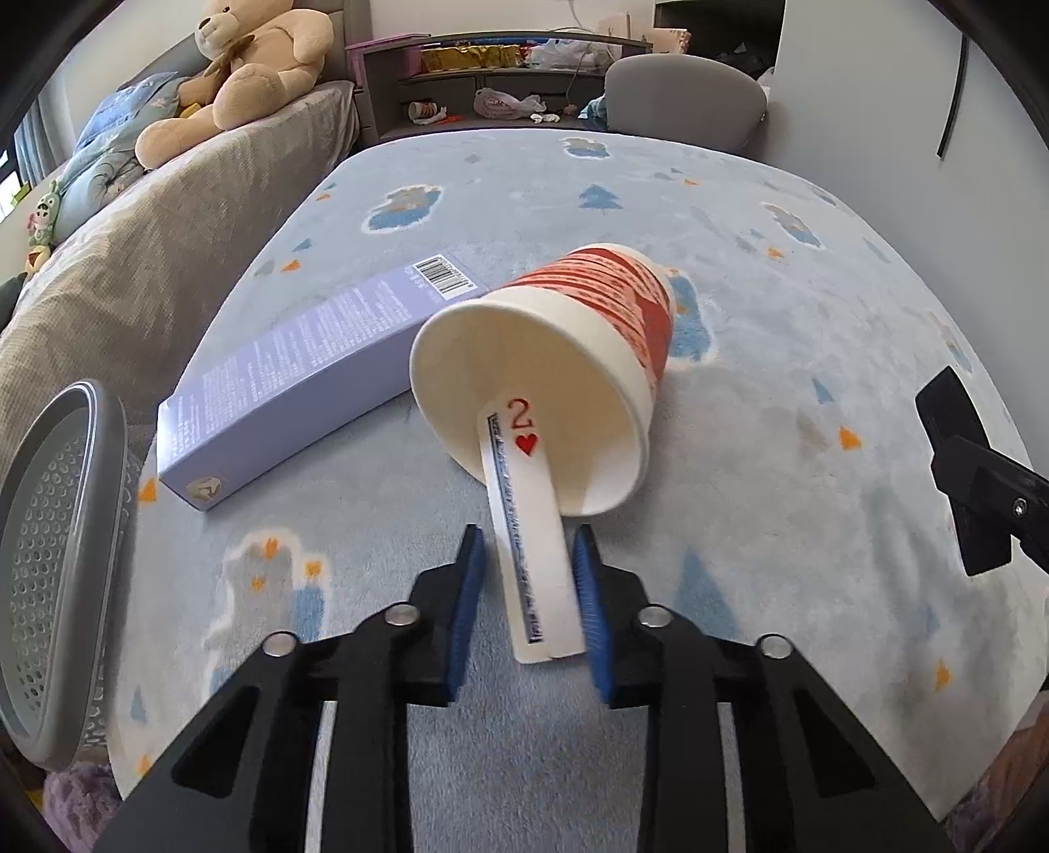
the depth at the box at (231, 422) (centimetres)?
11.4 cm

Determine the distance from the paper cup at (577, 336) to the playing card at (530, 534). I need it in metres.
0.058 m

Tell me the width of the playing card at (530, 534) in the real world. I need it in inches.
0.8 in

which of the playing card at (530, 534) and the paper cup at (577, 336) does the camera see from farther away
The playing card

